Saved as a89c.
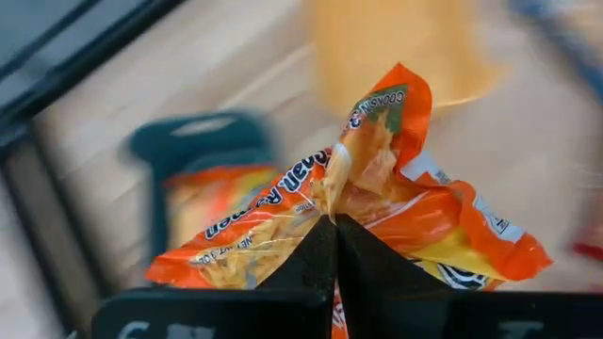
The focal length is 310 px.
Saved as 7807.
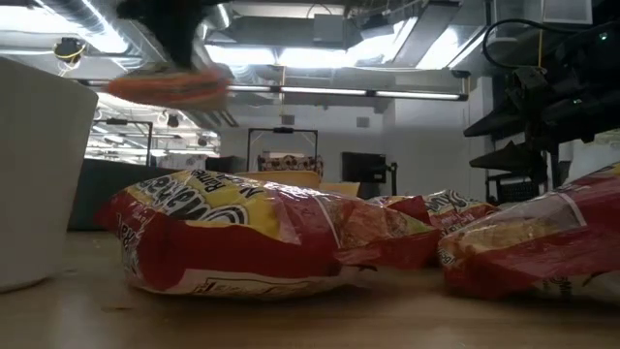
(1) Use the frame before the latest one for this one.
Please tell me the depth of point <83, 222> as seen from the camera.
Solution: Roughly 0.356 m.
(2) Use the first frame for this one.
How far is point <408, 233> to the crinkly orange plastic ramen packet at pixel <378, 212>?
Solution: Roughly 0.014 m.
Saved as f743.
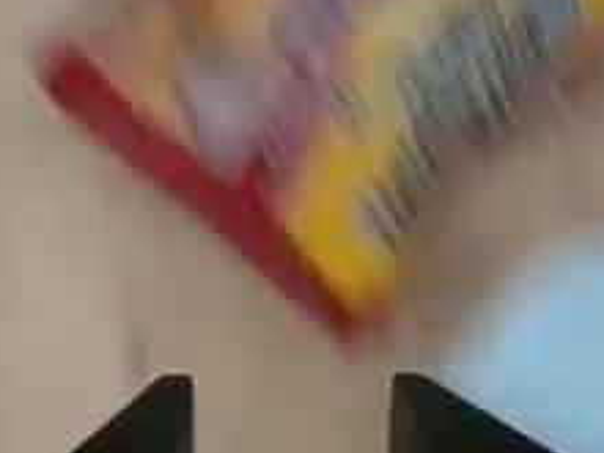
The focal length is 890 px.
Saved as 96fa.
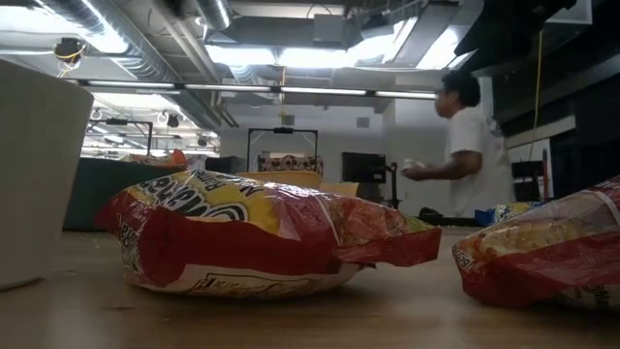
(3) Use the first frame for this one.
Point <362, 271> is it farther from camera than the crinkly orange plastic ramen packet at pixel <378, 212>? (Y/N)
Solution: N.
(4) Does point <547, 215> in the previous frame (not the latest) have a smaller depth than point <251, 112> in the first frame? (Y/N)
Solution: Y.
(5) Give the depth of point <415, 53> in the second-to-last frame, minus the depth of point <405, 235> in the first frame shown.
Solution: 0.134 m.
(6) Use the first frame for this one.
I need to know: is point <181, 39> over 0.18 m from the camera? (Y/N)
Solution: Y.
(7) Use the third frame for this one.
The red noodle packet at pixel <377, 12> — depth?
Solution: Roughly 0.247 m.
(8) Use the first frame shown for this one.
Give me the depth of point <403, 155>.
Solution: Roughly 0.121 m.
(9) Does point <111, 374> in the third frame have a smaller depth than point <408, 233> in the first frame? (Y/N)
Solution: N.
